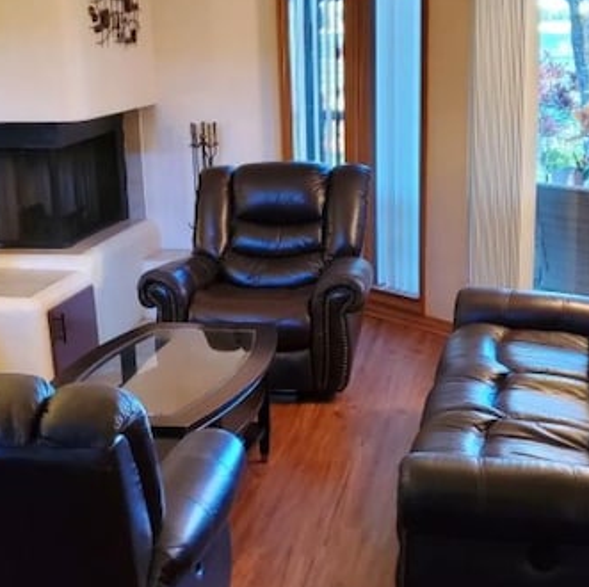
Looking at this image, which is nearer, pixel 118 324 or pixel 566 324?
pixel 566 324

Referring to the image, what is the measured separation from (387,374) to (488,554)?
2.82 meters

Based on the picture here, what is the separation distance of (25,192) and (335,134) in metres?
1.90

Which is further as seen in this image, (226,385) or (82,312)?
(82,312)

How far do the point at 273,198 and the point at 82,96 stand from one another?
111 centimetres

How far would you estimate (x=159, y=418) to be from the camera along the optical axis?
3644 millimetres

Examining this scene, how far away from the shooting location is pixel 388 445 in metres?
4.59

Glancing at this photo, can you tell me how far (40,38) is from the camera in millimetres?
5599

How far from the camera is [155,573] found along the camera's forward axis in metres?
2.45

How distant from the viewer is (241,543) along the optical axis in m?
3.77

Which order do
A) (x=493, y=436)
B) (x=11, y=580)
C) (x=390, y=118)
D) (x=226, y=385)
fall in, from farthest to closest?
1. (x=390, y=118)
2. (x=226, y=385)
3. (x=493, y=436)
4. (x=11, y=580)

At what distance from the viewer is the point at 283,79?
672 centimetres

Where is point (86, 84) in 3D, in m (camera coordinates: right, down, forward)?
(-1.07, -1.07, 5.79)

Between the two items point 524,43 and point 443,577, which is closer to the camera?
point 443,577

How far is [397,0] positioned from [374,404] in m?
2.51

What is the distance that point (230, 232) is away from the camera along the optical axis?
18.7 ft

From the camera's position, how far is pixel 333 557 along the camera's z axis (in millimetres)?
3645

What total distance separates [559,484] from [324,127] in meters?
4.37

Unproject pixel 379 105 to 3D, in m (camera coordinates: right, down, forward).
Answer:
(0.50, -1.10, 6.65)

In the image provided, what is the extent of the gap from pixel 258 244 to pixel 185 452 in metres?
2.81

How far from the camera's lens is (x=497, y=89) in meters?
5.80

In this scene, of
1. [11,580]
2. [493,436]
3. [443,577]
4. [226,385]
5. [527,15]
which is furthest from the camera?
[527,15]

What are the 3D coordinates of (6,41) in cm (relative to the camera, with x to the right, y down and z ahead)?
(-145, -126, 564)
